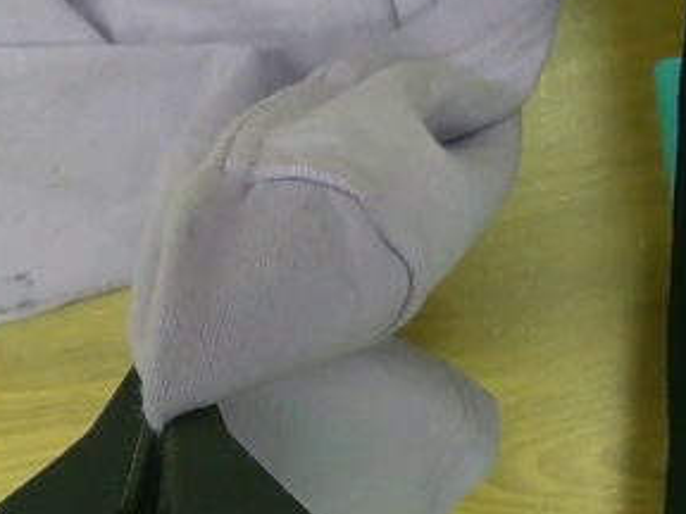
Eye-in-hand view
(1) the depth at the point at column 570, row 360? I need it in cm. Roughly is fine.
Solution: 32 centimeters
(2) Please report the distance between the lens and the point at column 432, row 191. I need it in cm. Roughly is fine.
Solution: 19 centimeters
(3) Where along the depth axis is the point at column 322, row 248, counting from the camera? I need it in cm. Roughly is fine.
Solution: 16 centimeters
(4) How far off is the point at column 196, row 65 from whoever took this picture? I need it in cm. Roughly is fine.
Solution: 32 centimeters
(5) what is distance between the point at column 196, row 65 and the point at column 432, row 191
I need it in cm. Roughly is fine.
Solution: 15 centimeters
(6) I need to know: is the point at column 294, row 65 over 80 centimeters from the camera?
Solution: no
